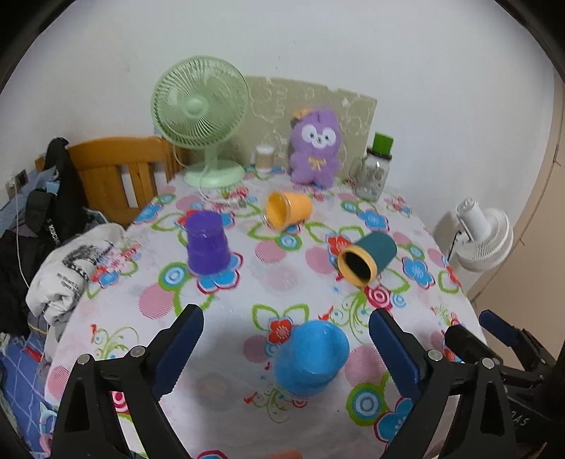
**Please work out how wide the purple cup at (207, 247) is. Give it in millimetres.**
It measures about 57 millimetres.

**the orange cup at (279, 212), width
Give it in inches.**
I'd put it at 2.5 inches.

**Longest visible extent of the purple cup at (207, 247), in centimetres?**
It measures roughly 9.2 centimetres.

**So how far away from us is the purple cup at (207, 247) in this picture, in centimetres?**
The depth is 28.1 centimetres.

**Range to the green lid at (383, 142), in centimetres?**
It's about 46.5 centimetres away.

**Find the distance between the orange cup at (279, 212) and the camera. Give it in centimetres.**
Close to 42.6 centimetres.

